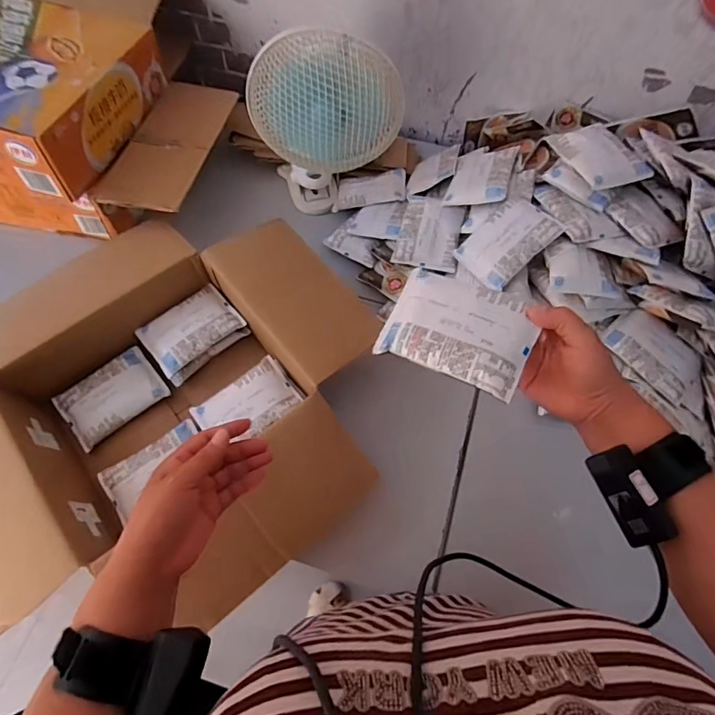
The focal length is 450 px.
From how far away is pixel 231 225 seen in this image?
79.3 centimetres

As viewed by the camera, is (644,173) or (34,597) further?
(644,173)

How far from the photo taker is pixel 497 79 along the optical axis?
0.775m

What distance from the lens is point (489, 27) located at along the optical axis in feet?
2.346

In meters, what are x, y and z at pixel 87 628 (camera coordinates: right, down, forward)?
(-0.186, 0.186, 0.311)

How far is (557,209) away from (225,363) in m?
0.538

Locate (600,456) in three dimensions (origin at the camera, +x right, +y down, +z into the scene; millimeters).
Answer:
(182, 74, 339)

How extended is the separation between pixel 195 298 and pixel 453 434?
16.78 inches

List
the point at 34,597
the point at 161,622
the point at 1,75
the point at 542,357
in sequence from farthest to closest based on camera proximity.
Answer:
the point at 1,75, the point at 34,597, the point at 542,357, the point at 161,622

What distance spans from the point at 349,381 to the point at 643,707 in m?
0.432

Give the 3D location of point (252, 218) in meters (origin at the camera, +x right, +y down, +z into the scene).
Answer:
(-0.187, -0.246, 0.801)

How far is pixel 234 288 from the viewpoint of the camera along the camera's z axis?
61.6 cm

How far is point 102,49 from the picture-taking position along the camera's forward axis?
2.227 feet

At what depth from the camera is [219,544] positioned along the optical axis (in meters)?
0.489

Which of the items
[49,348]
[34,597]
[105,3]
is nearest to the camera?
[34,597]

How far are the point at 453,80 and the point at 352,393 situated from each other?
1.980ft

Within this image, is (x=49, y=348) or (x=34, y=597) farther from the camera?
(x=49, y=348)

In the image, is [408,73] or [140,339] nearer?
[140,339]

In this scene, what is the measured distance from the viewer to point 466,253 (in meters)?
0.686

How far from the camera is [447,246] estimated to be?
70.1 cm

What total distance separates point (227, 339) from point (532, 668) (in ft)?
1.838

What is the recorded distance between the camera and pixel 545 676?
0.214 metres

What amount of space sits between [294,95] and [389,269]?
27.9 cm
